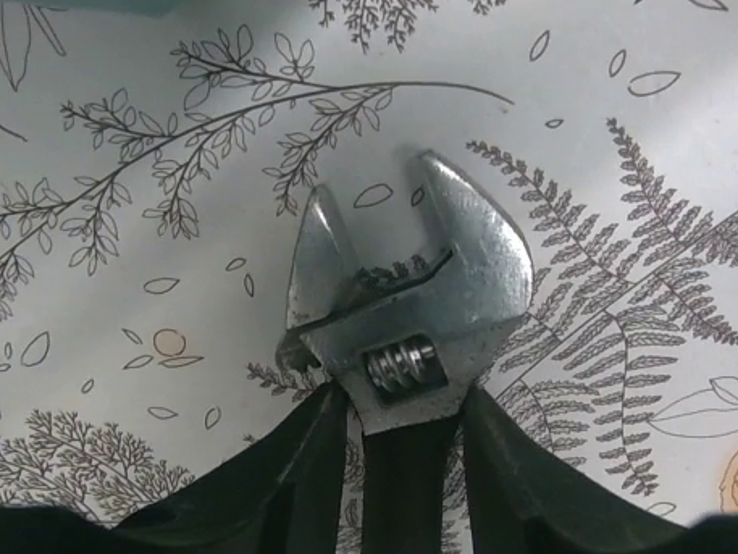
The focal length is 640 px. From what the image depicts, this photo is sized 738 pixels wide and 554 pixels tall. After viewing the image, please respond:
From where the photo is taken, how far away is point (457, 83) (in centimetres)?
12.5

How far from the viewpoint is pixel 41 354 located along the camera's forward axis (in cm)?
15.2

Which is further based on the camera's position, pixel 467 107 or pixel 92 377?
pixel 92 377

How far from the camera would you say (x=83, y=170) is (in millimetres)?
137

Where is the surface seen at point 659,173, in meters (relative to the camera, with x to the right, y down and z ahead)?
(0.060, -0.021, 0.128)

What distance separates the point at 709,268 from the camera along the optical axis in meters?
0.13

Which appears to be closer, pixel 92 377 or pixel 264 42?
pixel 264 42

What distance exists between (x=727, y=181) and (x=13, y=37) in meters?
0.14

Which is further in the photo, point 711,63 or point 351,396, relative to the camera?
point 351,396

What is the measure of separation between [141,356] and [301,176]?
0.190 feet

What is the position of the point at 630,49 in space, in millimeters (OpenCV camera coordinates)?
(50, -44, 121)

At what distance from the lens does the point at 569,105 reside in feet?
0.41

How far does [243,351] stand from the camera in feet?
0.49

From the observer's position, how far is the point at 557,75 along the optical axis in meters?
0.12

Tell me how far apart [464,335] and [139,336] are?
0.245 feet

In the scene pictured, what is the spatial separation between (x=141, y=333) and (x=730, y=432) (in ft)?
0.47

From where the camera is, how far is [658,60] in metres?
0.12

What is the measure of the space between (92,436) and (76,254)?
0.157 feet

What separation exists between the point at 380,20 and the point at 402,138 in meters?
0.02

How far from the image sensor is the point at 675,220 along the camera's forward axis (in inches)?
5.16

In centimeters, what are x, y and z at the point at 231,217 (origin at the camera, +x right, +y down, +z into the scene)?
(-2.9, -1.2, 13.8)
